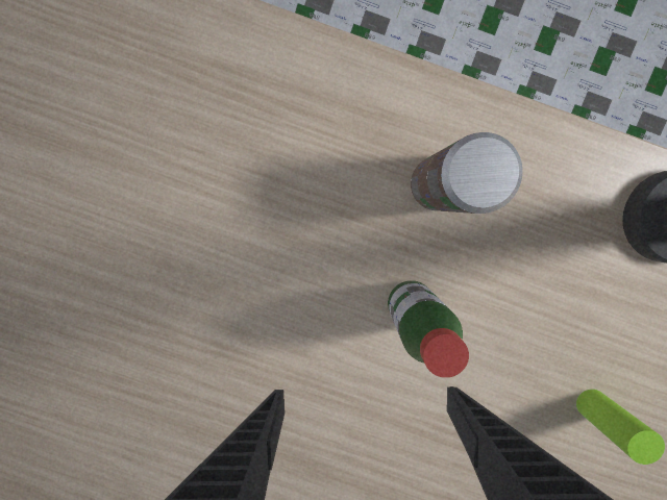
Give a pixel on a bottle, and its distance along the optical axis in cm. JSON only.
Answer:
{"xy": [428, 329], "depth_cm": 28.3}

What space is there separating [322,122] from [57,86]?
0.861 ft

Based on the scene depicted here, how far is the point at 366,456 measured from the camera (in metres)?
0.427

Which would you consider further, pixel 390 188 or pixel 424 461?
pixel 424 461

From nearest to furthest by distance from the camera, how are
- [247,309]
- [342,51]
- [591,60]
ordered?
[342,51] < [247,309] < [591,60]

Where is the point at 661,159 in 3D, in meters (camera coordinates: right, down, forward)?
(0.315, -0.087, 0.384)

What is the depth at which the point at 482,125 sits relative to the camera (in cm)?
38.5

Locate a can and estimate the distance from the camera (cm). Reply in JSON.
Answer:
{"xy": [469, 175], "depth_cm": 26.0}

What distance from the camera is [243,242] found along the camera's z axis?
0.405 meters

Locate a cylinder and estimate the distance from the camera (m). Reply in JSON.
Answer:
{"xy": [621, 427], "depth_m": 0.351}

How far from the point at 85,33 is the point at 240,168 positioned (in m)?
0.195

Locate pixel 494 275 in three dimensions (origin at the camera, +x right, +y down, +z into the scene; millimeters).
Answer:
(162, 26, 401)

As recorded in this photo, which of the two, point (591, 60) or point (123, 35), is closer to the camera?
point (123, 35)

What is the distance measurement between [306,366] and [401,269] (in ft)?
0.463

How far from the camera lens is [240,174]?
397 millimetres

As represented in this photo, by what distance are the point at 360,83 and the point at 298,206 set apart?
13.2cm

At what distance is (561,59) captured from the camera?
124.0cm

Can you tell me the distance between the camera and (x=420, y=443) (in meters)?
0.424

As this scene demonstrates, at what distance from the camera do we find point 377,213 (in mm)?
398

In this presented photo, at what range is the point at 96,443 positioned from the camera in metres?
0.434
